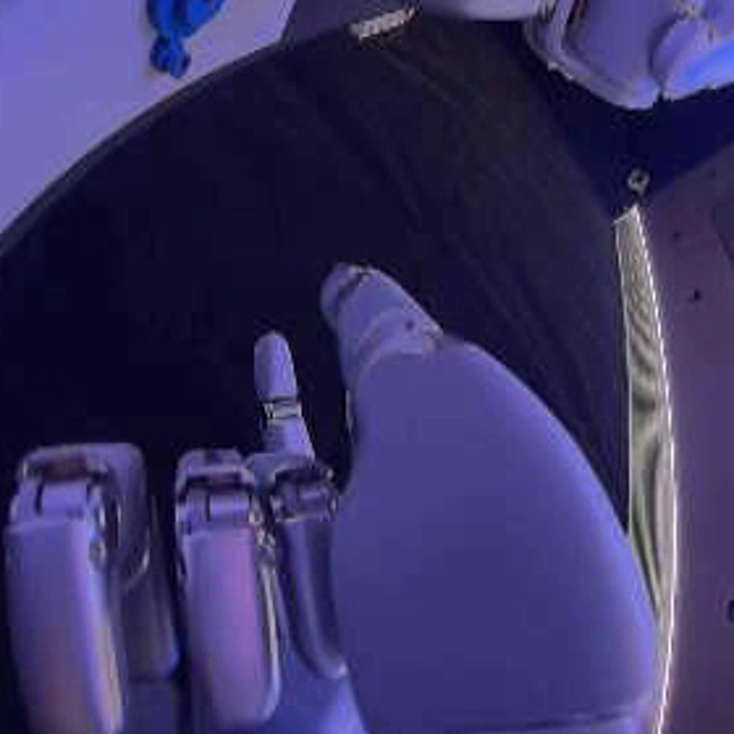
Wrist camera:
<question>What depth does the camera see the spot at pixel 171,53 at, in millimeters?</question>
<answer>Roughly 178 mm from the viewpoint.</answer>
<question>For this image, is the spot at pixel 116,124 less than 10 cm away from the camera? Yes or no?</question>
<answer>No.</answer>
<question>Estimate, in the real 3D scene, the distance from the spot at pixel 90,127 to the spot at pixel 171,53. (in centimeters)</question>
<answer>6.3 cm</answer>
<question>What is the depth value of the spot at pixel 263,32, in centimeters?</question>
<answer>The camera is 27.6 cm from the spot at pixel 263,32.</answer>
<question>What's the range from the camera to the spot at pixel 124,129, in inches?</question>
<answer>The spot at pixel 124,129 sits about 8.1 in away.</answer>
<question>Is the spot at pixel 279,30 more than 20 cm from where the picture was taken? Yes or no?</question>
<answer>Yes.</answer>
